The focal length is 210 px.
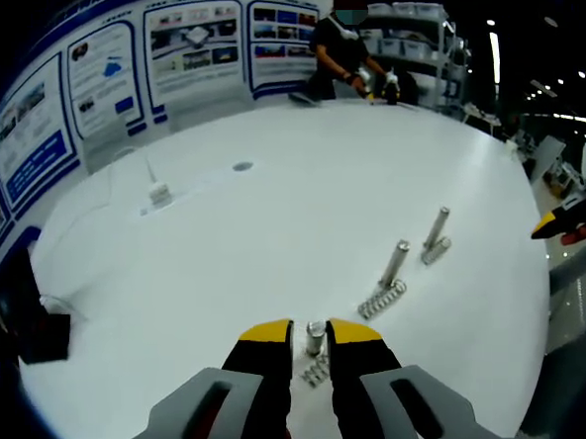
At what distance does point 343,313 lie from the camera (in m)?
0.172

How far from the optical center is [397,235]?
0.243 m

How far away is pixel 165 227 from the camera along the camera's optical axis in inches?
10.77

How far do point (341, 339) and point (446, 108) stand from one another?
3.390 m

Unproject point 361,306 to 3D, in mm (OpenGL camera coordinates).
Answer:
(62, -79, -172)

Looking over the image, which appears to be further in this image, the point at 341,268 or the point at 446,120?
the point at 446,120

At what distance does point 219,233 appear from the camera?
260 millimetres

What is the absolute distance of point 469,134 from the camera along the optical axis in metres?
0.760

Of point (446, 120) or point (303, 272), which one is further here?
point (446, 120)

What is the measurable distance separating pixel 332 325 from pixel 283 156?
0.391 m

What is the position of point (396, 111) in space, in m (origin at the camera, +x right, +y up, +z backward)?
(0.570, 0.614, -0.964)

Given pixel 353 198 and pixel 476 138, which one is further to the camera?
pixel 476 138

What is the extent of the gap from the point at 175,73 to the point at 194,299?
2013 mm

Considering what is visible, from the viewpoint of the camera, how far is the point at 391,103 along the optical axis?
1.164m

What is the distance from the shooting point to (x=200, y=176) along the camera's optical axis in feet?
1.281

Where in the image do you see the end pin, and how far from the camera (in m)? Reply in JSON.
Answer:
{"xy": [315, 337], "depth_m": 0.107}

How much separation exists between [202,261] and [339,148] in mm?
383

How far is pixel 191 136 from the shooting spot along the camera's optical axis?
650mm
